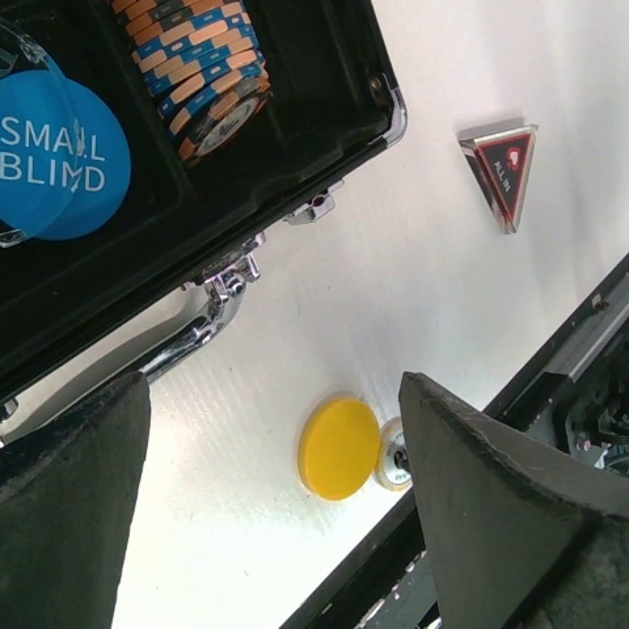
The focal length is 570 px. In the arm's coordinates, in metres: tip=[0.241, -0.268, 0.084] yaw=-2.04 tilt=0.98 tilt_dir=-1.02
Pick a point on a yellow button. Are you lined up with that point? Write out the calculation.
Yellow button: at (337, 457)
Going straight down, the gripper lands at: (156, 352)
Offset right in the image ≈ 0.095 m
Offset up in the image ≈ -0.061 m
Image right, in the arm's axes = (cos(yaw), sin(yaw)) = (cos(-2.04), sin(-2.04)) = (-0.452, -0.892)
Image up, in the arm's axes = (-sin(yaw), cos(yaw)) = (0.892, -0.452)
Move = offset right × image right + offset up × image up = 0.095 × (-0.452, -0.892) + (-0.061) × (0.892, -0.452) = (-0.097, -0.057) m
Goal = tip + move = (0.241, -0.268) + (-0.097, -0.057) = (0.144, -0.325) m
Length of the move = √((-0.097)² + (-0.057)²) = 0.113 m
Lined up (within 0.02 m)? 0.113 ≥ 0.02, so no
